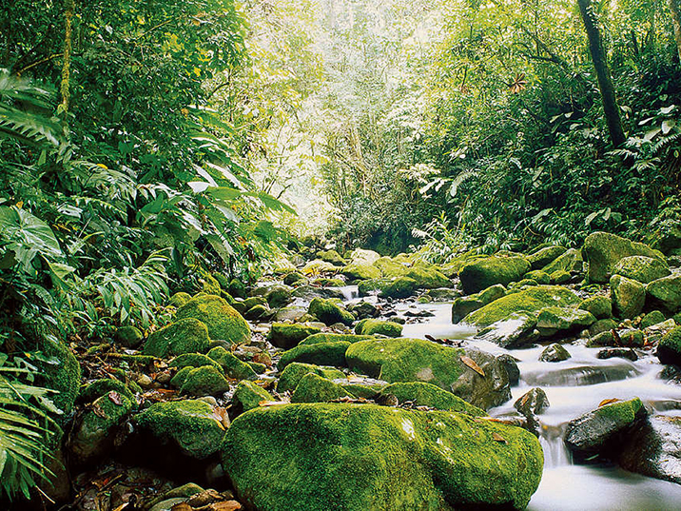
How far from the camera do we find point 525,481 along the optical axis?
2322mm

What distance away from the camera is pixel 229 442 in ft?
7.87

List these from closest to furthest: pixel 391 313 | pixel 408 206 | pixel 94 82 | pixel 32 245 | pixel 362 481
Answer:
pixel 32 245, pixel 362 481, pixel 94 82, pixel 391 313, pixel 408 206

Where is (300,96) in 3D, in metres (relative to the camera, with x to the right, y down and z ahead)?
(-0.87, -3.47, 10.81)

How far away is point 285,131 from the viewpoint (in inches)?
466

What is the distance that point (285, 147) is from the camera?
1126cm

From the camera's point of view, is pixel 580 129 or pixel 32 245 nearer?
pixel 32 245

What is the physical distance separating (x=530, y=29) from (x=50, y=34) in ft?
34.6

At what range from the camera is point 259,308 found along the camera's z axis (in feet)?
21.0

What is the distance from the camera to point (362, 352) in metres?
3.90

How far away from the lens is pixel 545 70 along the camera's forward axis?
11.2 meters

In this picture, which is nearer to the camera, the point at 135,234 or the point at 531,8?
the point at 135,234

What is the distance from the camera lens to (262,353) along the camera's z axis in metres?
4.36

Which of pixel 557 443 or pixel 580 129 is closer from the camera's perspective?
pixel 557 443

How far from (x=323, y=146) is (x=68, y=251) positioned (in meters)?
16.7

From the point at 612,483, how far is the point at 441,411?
117cm

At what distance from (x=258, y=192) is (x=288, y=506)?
1.50 metres

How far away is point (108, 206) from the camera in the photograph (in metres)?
2.13

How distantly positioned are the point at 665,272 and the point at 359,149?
1379cm

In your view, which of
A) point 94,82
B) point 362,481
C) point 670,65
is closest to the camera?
point 362,481

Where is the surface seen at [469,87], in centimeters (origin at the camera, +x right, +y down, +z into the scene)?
(316, -411, 1187)

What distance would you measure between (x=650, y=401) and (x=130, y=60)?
159 inches

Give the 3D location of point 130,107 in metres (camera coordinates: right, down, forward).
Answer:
(-1.10, -0.78, 2.66)
